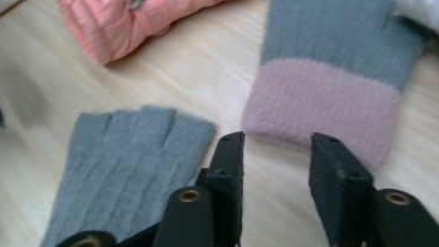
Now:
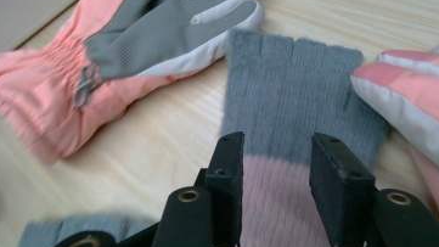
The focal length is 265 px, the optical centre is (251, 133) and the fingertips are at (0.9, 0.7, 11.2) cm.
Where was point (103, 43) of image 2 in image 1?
out of view
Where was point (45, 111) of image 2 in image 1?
[105, 6]
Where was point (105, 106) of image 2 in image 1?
[155, 14]
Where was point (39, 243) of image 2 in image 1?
[92, 129]
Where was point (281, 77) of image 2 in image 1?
[323, 0]
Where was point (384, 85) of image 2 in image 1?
out of view
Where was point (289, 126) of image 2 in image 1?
[332, 37]
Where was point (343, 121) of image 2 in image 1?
[381, 37]
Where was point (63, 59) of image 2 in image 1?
out of view
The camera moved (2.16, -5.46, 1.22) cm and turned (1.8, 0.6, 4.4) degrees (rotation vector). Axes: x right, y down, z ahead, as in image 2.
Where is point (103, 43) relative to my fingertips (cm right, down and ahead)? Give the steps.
Same point in image 1: out of view, so can't triangulate
Depth by eye ~ 18.0 cm
Right of the camera = (x - centre x) * depth / focal length = (103 - 251) * 18.0 / 265 = -10.1 cm
Down from the camera = (y - centre y) * depth / focal length = (43 - 133) * 18.0 / 265 = -6.1 cm
Offset = (right, down, depth) - fingertips = (-10.1, -6.1, 18.0) - (0.9, 0.7, 11.2) = (-11.0, -6.8, 6.8) cm
Between the fingers? no
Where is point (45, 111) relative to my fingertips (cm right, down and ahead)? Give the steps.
Same point in image 1: (105, 6)
Lens distortion: small
Corrected for the turn = (105, 6) rotated by (-1.8, -0.6, -4.4) degrees = (94, 27)
Disparity in y = 27 - 111 = -84 px
Pixels from centre = 27 - 133 = -106 px
Depth = (focal length * move down - pixels from centre * move ahead) / disparity = (265 * (-5.46) - (-106) * 1.22) / (-84) = (-1446.9 - (-129.32)) / (-84) = -1317.58 / (-84) = 15.7 cm
Right of the camera = (x - centre x) * depth / focal length = (45 - 251) * 15.7 / 265 = -12.2 cm
Down from the camera = (y - centre y) * depth / focal length = (111 - 133) * 15.7 / 265 = -1.3 cm
Offset = (right, down, depth) - fingertips = (-12.2, -1.3, 15.7) - (0.9, 0.7, 11.2) = (-13.1, -2.0, 4.5) cm
Between the fingers? no
